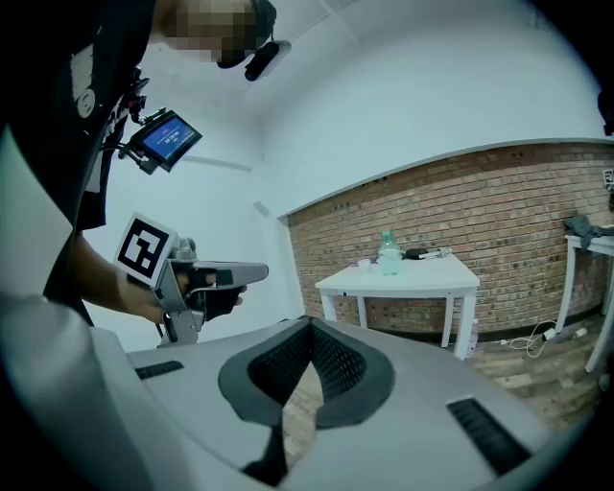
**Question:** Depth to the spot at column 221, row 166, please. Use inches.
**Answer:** 54.7 inches.

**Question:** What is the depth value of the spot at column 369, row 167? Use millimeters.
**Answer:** 987 millimeters.

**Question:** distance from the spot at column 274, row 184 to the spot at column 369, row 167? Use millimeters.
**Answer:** 1186 millimeters.

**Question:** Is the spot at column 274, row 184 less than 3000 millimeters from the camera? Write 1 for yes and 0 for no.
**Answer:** 1

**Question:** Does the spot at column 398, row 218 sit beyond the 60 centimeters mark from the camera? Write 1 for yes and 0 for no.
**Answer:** 1

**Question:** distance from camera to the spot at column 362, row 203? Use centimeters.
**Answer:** 122.0 centimeters.

